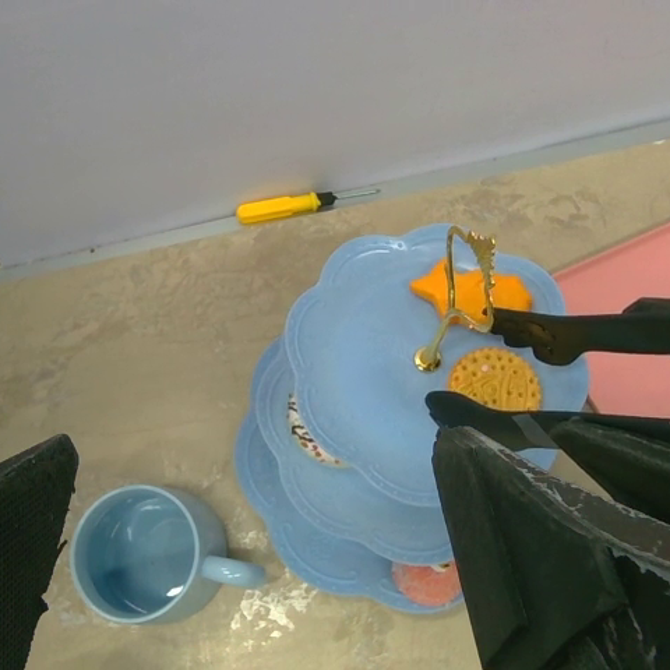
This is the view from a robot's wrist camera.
My fingers vs the gold handle at (427, 362): how far apart, left to right? right: 78 millimeters
How far in front of the end effector tip, along its axis, is the light-blue mug at (152, 568)? roughly 104 millimeters
Based on this wrist cam shot, is the light-blue mug at (152, 568) left of where the TCP is now? yes
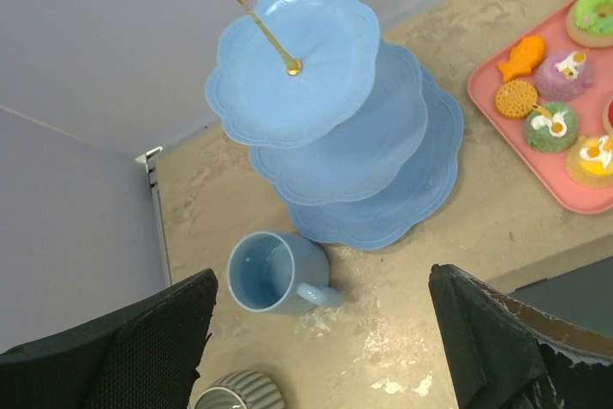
My fingers vs the thin gold handle at (294, 64): how far apart, left to right? left: 37 millimeters
How far in front of the end effector tip, along its axis, is the thin gold handle at (294, 64)? roughly 211 millimeters
Based on this wrist cam shot, is the green cake at (550, 133) left of where the TCP is now? no
